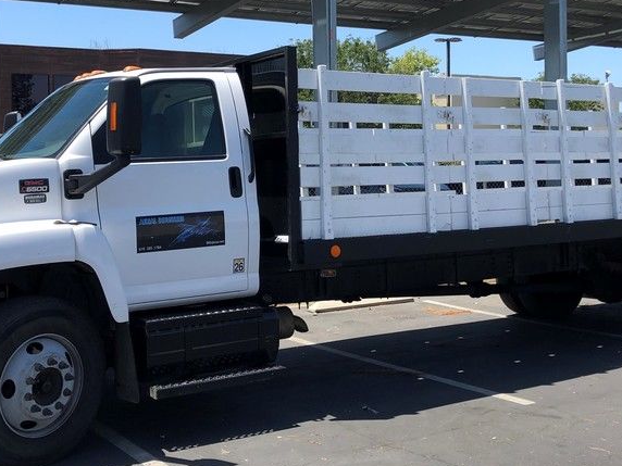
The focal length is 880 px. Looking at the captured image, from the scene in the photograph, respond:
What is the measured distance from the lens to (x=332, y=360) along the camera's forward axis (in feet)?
29.4

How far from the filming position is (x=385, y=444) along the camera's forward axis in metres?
6.16

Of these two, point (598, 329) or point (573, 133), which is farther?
point (598, 329)

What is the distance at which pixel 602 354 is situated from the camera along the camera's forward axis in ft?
29.7

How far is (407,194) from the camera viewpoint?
23.9 ft

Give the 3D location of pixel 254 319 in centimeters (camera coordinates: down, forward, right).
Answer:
(63, 645, -41)

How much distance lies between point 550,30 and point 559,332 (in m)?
11.4

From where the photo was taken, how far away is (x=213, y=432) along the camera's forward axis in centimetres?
648

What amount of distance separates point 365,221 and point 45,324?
2656 mm

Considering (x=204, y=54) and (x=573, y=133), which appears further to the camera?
(x=204, y=54)

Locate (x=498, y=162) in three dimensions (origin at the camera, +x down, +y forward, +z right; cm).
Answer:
(-64, 788, 170)

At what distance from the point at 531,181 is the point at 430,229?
128 centimetres

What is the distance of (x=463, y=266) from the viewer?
7.99 meters

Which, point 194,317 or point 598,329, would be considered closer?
point 194,317

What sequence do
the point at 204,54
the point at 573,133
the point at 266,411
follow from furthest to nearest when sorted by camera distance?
the point at 204,54 → the point at 573,133 → the point at 266,411

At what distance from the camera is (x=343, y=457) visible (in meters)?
5.88

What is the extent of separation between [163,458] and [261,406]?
1.38 meters

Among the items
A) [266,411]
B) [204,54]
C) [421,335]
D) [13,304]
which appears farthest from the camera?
[204,54]

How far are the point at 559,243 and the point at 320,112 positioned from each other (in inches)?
125

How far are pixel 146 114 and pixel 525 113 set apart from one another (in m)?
3.57

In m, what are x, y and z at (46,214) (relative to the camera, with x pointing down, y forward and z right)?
(-0.12, 5.80, -1.75)

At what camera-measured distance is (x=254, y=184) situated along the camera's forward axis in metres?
6.64

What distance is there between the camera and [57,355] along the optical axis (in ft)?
18.8
